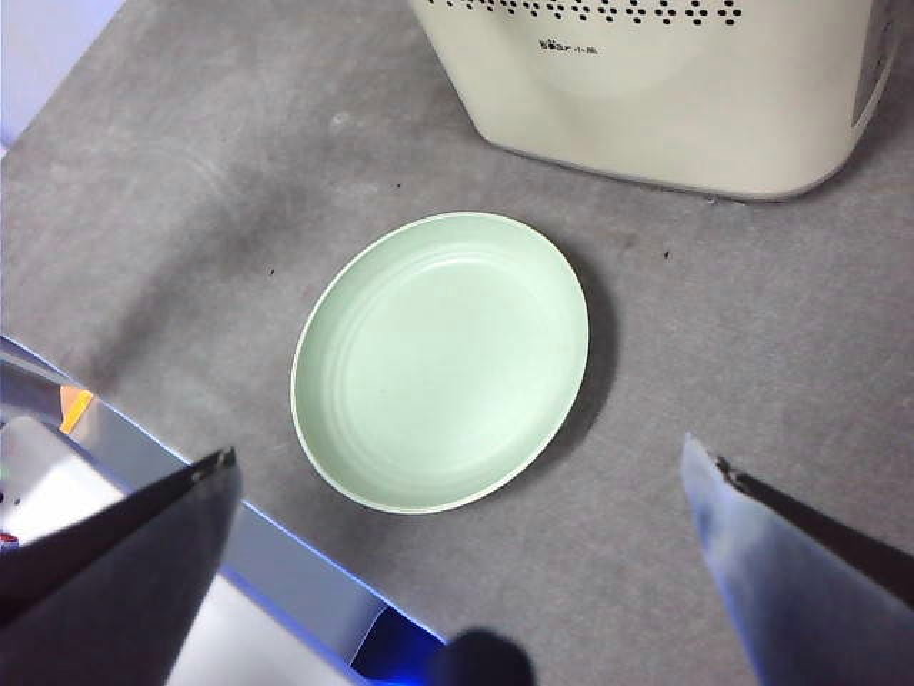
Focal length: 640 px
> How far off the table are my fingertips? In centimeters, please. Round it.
23cm
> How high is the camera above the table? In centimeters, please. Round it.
35cm
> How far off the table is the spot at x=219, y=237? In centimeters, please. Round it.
0cm
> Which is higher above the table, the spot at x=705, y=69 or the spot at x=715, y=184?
the spot at x=705, y=69
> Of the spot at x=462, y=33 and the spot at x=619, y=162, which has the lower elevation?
the spot at x=619, y=162
